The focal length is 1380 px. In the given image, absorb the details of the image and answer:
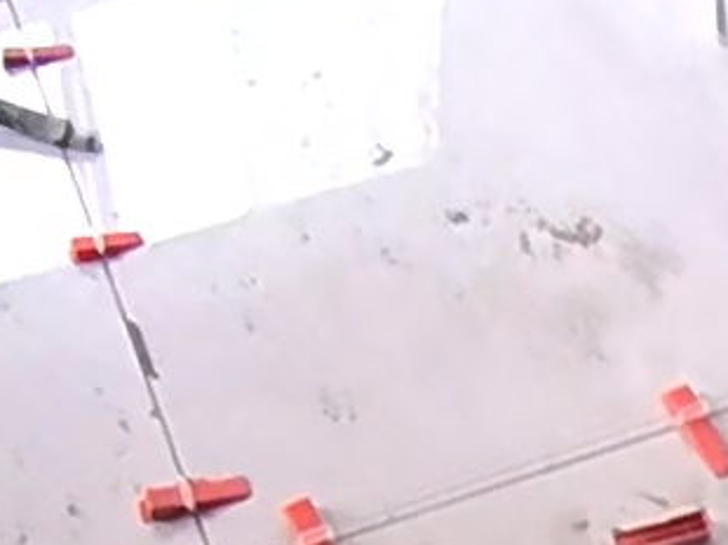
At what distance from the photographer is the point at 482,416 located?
115.5cm

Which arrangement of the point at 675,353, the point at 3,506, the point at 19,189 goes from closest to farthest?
1. the point at 3,506
2. the point at 675,353
3. the point at 19,189

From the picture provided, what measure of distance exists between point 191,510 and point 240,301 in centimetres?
22.6

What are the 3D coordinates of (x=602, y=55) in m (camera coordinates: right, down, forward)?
(0.263, -0.239, 1.559)

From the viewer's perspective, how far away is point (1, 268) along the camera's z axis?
151.9 centimetres

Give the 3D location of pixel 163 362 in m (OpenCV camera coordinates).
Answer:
(-0.177, 0.080, 1.215)

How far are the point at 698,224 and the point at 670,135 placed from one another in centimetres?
12.1

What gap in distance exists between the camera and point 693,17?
4.982 feet

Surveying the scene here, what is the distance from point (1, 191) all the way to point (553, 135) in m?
0.59

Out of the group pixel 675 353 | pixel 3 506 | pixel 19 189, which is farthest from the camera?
pixel 19 189

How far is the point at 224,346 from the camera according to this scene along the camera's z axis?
1.22 meters

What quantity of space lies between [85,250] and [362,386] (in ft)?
1.03

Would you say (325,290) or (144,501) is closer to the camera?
(144,501)

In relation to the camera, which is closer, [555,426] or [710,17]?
[555,426]

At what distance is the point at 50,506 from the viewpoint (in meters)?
1.08

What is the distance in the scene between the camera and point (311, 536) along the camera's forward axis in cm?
108.2

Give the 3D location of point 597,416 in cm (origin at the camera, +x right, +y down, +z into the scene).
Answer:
(19.4, 12.0, 115.0)

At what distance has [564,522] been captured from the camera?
1087 mm

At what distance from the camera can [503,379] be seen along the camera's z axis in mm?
1180

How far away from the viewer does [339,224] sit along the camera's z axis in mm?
1314

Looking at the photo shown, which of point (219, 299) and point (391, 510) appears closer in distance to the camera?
point (391, 510)

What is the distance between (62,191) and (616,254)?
580mm

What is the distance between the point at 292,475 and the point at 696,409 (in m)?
0.34
